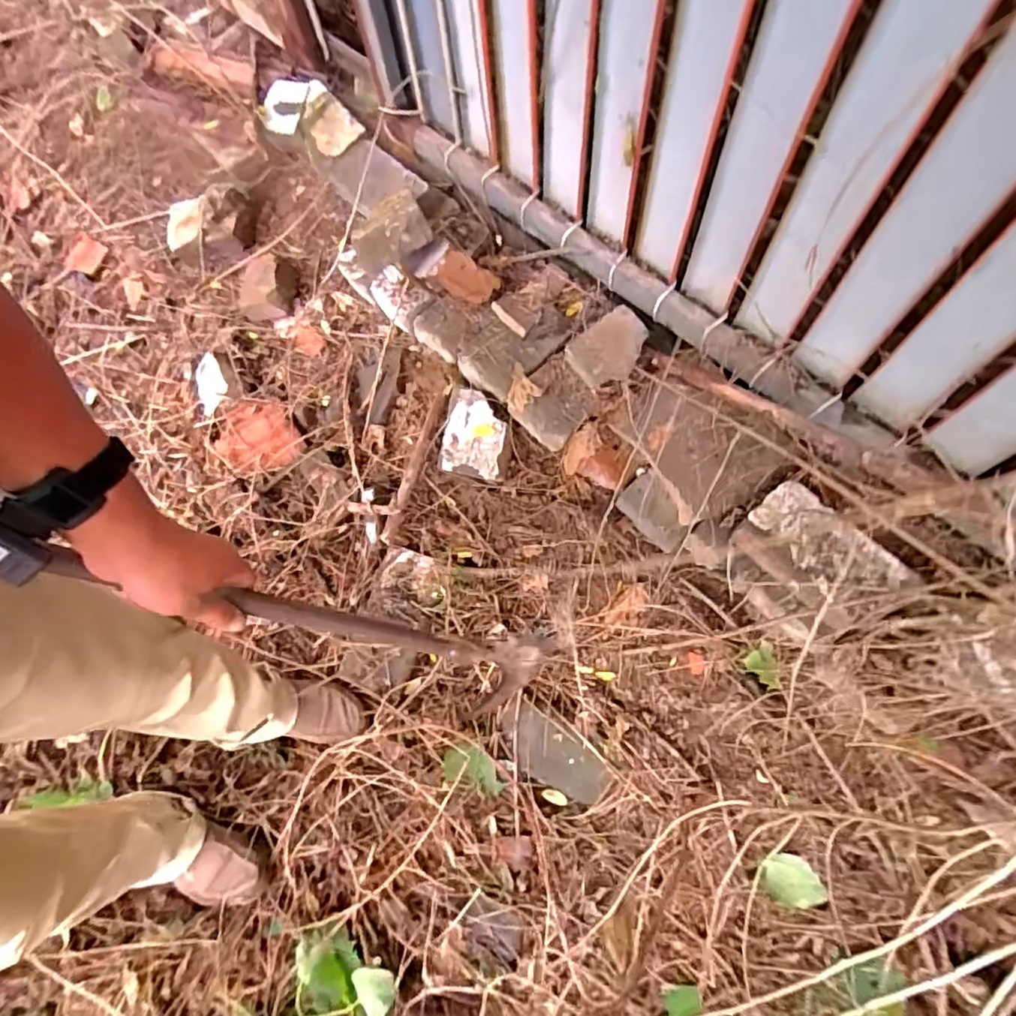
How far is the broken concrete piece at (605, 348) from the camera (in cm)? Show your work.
Edge pixels: (577, 375), (644, 325)
Actual span ≈ 13.7 cm
Span in the image = sqrt((644 - 577)^2 + (375 - 325)^2) = 84 px
Focal length ≈ 550 px
Depth = focal length * actual span / span in the image = 550 * 13.7 / 84 = 89.7 cm
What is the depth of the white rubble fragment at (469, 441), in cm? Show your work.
Edge pixels: (482, 393), (461, 475)
Actual span ≈ 14.8 cm
Span in the image = sqrt((482 - 461)^2 + (475 - 393)^2) = 85 px
Depth = focal length * actual span / span in the image = 550 * 14.8 / 85 = 95.8 cm
